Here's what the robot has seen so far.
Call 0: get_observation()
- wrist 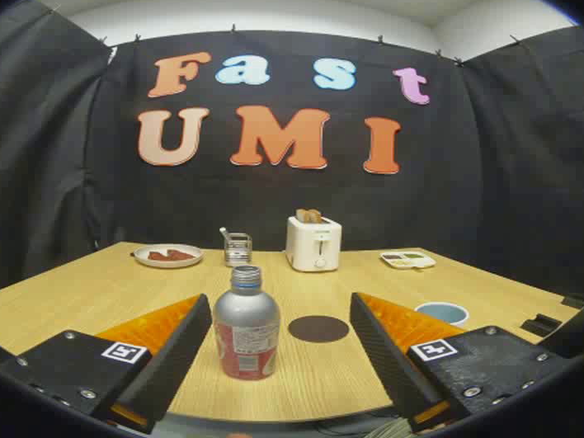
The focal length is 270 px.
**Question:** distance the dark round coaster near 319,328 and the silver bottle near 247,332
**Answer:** 18.8 centimetres

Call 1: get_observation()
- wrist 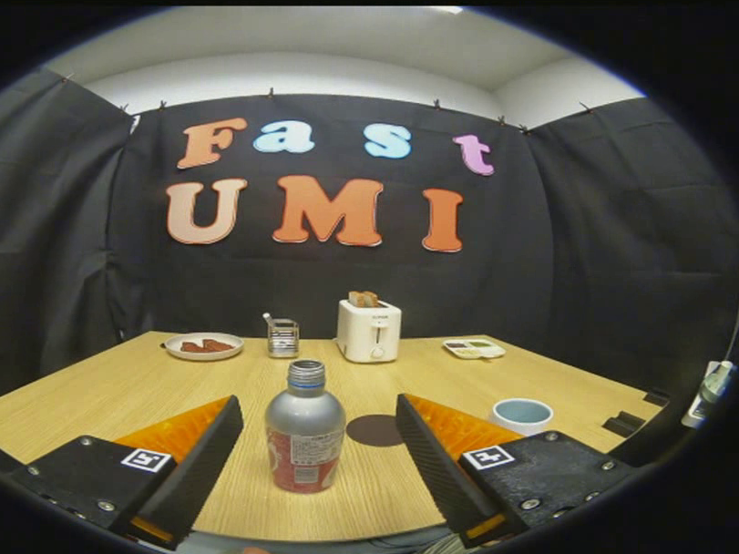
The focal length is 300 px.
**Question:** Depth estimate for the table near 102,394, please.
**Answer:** 29.2 centimetres

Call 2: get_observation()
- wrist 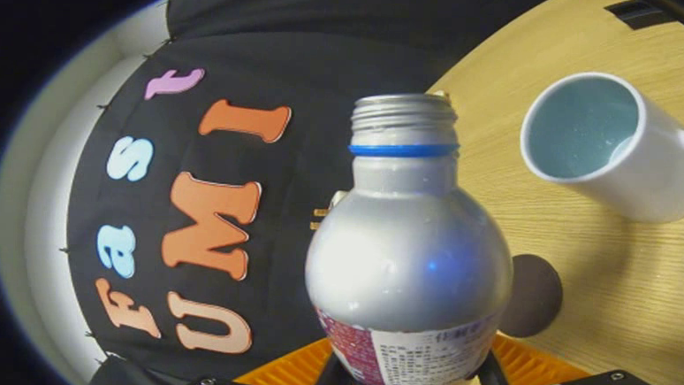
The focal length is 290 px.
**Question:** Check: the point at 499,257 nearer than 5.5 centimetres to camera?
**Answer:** no

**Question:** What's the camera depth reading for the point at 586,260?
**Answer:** 13.8 centimetres

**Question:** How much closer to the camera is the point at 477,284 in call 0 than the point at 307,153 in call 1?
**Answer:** 35.3 centimetres

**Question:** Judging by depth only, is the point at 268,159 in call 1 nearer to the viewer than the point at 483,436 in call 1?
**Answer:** no

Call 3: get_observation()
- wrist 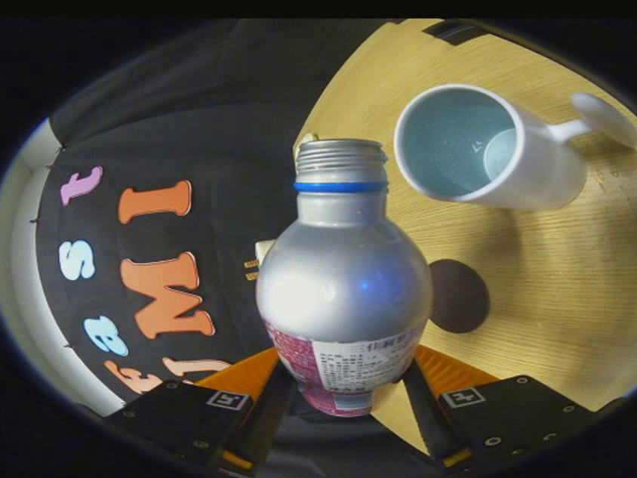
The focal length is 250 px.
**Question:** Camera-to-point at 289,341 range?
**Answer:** 8.1 centimetres

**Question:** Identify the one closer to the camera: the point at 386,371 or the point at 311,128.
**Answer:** the point at 386,371

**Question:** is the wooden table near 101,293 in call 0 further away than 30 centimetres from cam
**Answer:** yes

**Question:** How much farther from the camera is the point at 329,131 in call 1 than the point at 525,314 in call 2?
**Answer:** 68.8 centimetres

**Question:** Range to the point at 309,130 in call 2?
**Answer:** 73.3 centimetres

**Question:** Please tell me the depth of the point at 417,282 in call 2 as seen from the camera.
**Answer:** 6.7 centimetres

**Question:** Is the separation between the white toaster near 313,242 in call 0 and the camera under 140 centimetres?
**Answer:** yes

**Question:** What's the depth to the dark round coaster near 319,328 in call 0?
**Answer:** 37.0 centimetres

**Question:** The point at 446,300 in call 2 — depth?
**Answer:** 6.5 centimetres

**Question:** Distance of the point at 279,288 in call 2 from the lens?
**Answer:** 72.7 centimetres

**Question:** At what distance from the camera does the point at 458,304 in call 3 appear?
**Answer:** 19.3 centimetres

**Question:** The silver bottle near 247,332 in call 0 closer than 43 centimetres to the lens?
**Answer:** yes

